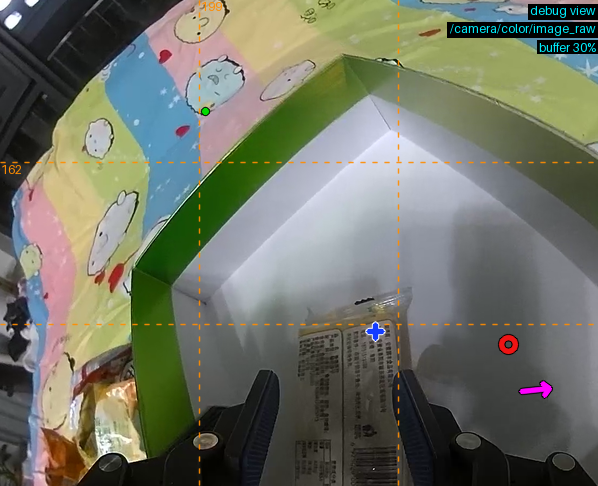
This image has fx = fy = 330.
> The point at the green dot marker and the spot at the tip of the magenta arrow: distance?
Best guess: 57.0 centimeters.
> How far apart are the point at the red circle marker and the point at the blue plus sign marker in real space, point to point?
Somewhere around 6.1 centimeters.
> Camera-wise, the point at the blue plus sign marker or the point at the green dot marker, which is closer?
Closer: the point at the blue plus sign marker
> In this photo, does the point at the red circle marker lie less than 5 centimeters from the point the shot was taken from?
No.
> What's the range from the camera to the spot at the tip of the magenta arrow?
The depth is 9.7 centimeters.
